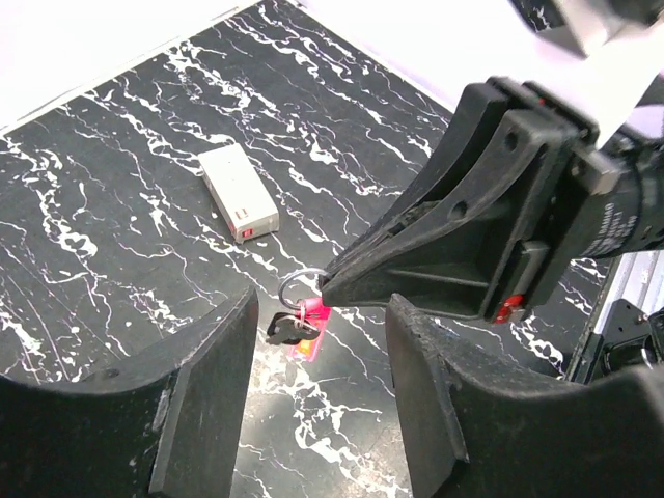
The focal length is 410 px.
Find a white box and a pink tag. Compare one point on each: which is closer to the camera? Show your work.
White box: at (243, 199), depth ~ 46.4 cm
Pink tag: at (316, 313), depth ~ 21.9 cm
Depths: 21.9 < 46.4
Answer: pink tag
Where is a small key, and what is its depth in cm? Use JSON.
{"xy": [286, 329], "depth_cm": 22.7}
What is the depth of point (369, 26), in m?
0.712
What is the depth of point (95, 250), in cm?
43.8
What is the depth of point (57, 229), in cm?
44.0
